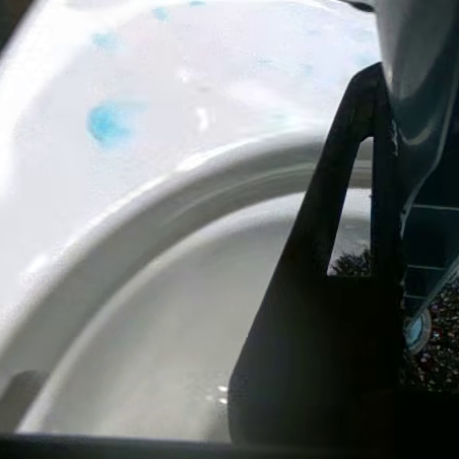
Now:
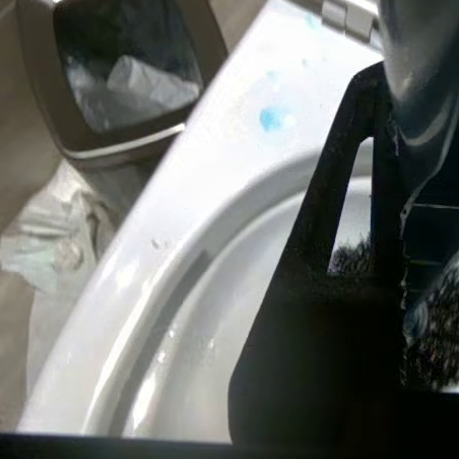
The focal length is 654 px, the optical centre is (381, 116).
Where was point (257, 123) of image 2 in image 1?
[88, 132]
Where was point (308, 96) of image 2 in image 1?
[175, 76]
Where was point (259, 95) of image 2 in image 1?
[84, 84]
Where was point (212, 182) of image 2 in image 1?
[5, 259]
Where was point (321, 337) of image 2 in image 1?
on the gripper
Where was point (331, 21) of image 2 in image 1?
out of view
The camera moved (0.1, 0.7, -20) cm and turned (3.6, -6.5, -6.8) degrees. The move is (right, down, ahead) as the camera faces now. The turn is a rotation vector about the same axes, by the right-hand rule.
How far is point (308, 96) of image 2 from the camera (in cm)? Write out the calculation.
Match in image 1: (175, 76)
Lens distortion: small
Without the rotation = (175, 76) rotated by (-3.6, 6.5, 6.8) degrees = (258, 99)
Disparity in x = 258 - 308 = -50 px
Pixels from centre = 258 - 381 = -123 px
Depth = (focal length × move right - pixels from centre × move ahead) / disparity = (654 × 0.1 - (-123) × (-20)) / (-50) = (65.4 - 2460) / (-50) = -2394.6 / (-50) = 47.9 cm
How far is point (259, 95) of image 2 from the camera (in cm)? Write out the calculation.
Match in image 1: (84, 84)
Lens distortion: small
Without the rotation = (84, 84) rotated by (-3.6, 6.5, 6.8) degrees = (173, 96)
Disparity in x = 173 - 259 = -86 px
Pixels from centre = 173 - 381 = -208 px
Depth = (focal length × move right - pixels from centre × move ahead) / disparity = (654 × 0.1 - (-208) × (-20)) / (-86) = (65.4 - 4160) / (-86) = -4094.6 / (-86) = 47.6 cm
